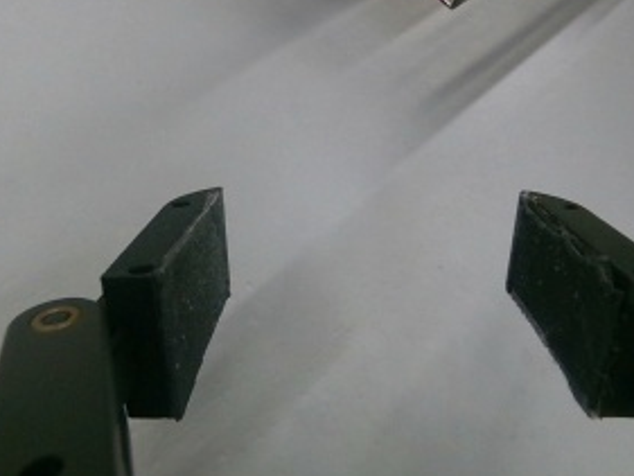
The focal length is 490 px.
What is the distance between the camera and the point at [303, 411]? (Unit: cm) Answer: 12.6cm.
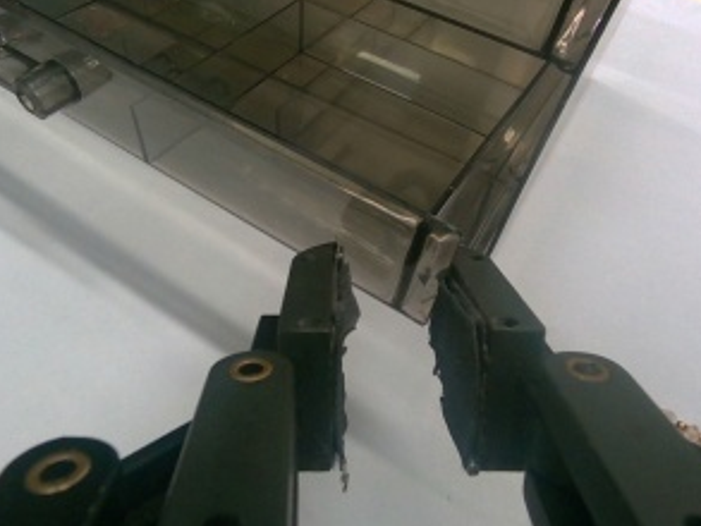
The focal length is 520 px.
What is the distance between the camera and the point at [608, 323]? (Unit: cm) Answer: 15.9cm.
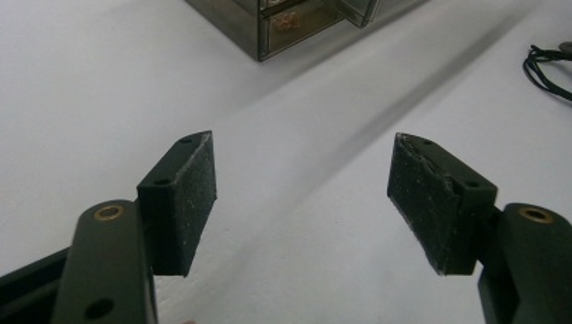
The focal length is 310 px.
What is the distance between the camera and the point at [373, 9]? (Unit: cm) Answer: 13.4cm.
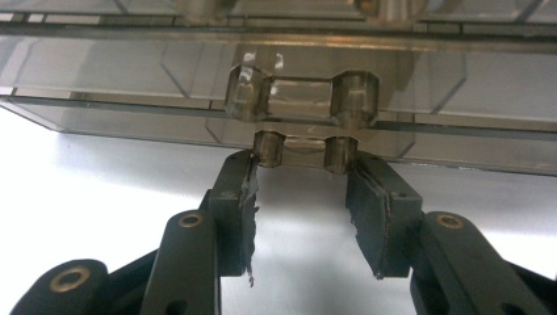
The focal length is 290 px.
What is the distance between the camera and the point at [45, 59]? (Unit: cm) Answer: 6.6cm.
